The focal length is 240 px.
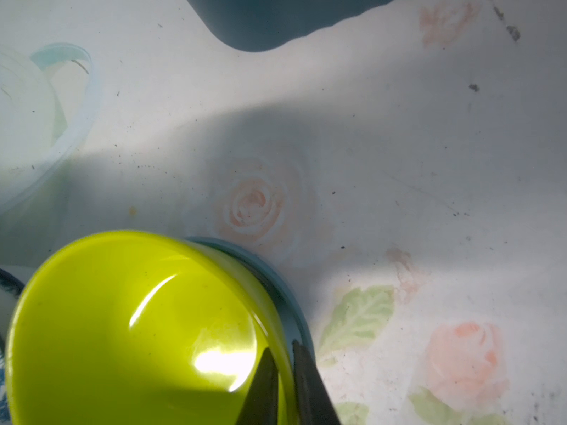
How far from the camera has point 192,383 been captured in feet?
0.377

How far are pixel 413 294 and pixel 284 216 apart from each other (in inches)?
3.47

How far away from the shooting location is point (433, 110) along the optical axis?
14.2 cm

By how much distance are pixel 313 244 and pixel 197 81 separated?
5.11 inches

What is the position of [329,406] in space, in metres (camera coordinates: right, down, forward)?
(0.012, 0.049, 0.063)

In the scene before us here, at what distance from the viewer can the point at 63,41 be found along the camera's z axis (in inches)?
7.22

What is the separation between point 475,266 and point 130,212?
8.87 inches

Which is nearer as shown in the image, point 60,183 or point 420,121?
point 420,121

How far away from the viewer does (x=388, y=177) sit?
0.145 m

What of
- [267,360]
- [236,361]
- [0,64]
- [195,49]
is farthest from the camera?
[0,64]

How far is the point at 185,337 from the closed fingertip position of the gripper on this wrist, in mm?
53

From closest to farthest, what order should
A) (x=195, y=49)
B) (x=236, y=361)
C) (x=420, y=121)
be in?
(x=236, y=361), (x=420, y=121), (x=195, y=49)

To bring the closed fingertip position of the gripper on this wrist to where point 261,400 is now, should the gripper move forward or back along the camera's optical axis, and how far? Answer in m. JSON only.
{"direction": "back", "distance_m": 0.030}

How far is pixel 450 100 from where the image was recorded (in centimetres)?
14.1

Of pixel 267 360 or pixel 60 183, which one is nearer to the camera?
pixel 267 360

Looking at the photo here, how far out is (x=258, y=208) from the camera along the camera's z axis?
0.156 m

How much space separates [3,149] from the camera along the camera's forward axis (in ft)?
0.626

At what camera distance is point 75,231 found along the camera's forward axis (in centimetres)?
17.9

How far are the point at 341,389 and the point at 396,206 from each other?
11.1cm

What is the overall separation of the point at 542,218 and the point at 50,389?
0.797 feet

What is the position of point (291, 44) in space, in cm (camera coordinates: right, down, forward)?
(0.5, -9.9, 15.4)

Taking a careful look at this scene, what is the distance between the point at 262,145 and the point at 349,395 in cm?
15.7

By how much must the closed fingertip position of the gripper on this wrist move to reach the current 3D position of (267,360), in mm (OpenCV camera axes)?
(-4, -6, -14)

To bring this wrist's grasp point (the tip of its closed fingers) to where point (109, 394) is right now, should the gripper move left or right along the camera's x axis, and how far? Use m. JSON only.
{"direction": "left", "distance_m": 0.076}

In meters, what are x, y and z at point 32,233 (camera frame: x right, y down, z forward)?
(-0.201, 0.016, 0.185)

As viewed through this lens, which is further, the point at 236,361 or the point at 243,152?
the point at 243,152

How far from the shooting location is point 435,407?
0.462 feet
